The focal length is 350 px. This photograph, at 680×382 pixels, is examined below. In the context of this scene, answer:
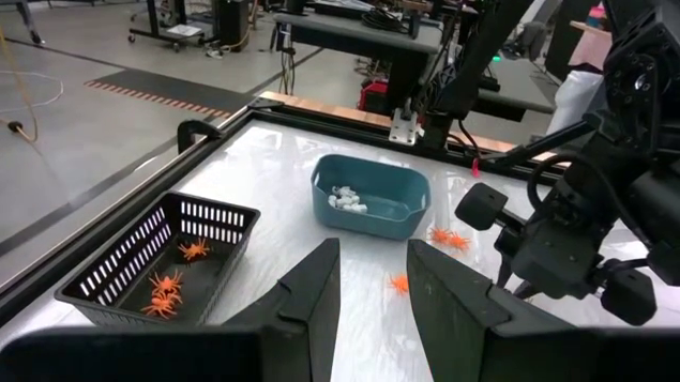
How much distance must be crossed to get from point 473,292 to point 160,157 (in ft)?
7.539

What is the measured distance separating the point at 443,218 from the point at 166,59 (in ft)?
12.592

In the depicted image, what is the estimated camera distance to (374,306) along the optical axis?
14.28 inches

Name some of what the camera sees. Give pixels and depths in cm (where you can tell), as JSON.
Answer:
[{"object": "blue bin", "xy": [374, 196], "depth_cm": 52.0}, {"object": "black mesh bin", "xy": [160, 260]}]

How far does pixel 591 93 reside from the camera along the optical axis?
9.347ft

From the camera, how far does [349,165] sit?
50.7cm

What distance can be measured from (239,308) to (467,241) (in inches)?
12.14

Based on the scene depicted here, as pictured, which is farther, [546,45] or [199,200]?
[546,45]

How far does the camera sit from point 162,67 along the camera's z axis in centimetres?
332.0

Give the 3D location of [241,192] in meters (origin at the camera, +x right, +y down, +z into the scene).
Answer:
(-0.140, 0.001, 0.496)

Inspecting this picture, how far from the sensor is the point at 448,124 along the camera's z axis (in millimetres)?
650

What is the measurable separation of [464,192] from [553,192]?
0.266m

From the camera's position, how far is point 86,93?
2654 mm

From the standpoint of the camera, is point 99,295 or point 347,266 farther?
point 347,266

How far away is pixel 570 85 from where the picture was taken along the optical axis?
304.9cm

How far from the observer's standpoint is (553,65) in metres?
4.500

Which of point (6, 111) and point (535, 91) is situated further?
point (6, 111)

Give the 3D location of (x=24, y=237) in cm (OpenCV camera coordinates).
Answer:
(-132.6, 19.3, 145.3)
